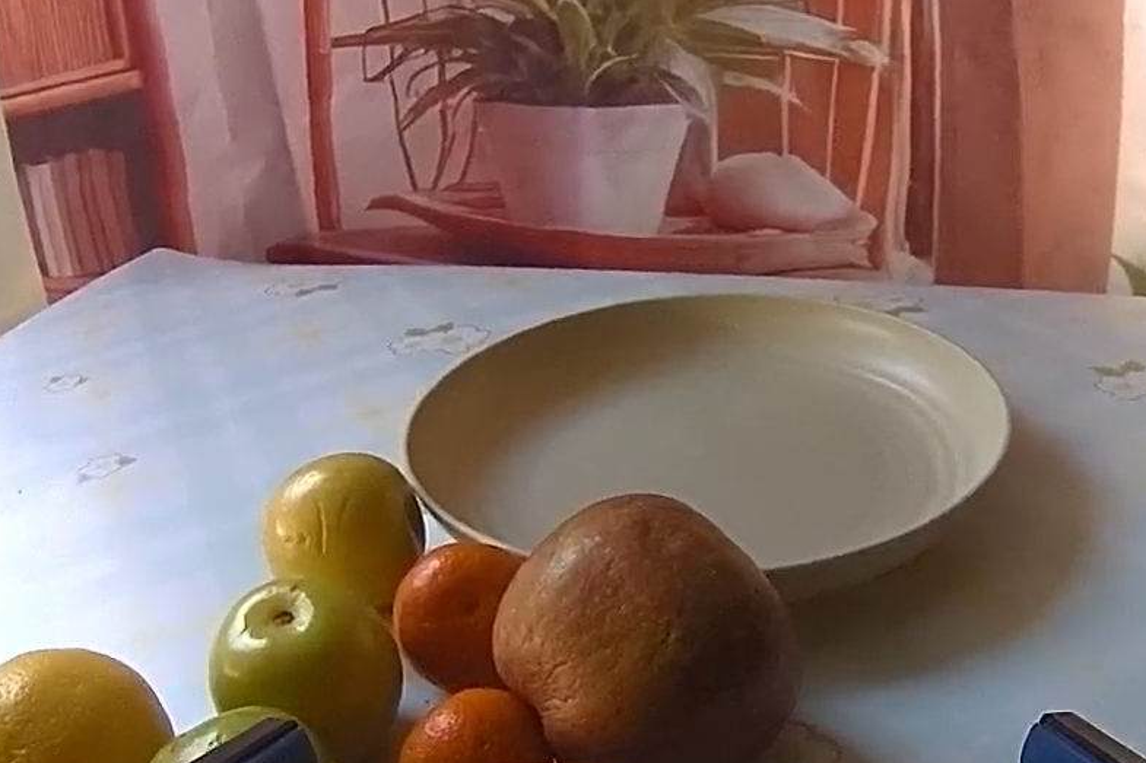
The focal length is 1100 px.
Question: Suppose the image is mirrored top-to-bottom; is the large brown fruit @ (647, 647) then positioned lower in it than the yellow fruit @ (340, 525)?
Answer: No.

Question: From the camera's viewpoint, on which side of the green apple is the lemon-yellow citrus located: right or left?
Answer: Left.

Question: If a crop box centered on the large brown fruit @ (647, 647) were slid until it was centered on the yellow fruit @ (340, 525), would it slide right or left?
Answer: Left.

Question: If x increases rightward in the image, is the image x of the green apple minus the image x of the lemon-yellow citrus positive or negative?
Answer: Positive.

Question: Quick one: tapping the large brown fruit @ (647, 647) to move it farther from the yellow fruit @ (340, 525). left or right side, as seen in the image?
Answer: Left.

